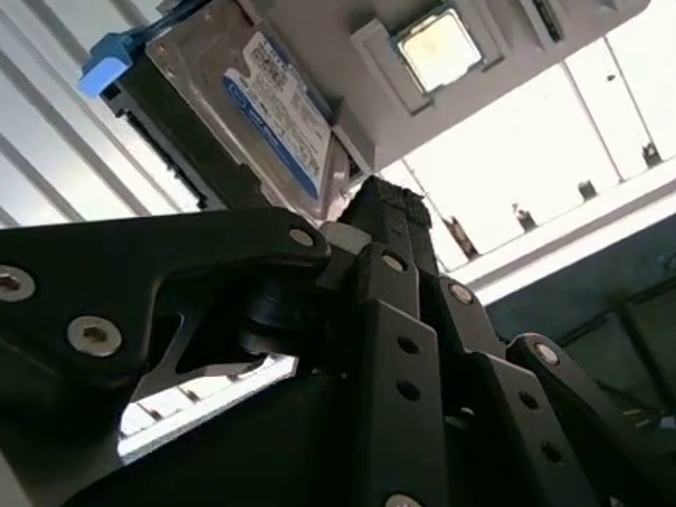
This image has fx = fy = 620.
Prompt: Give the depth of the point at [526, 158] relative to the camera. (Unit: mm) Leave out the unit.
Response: 360

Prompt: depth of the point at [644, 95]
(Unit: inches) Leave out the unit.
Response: 13.2

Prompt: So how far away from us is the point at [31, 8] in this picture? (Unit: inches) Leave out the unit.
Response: 13.0

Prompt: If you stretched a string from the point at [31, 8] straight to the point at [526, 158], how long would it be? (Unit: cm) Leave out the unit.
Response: 28.8

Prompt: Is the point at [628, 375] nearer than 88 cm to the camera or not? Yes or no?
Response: No.

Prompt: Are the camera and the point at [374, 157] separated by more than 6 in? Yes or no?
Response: Yes.

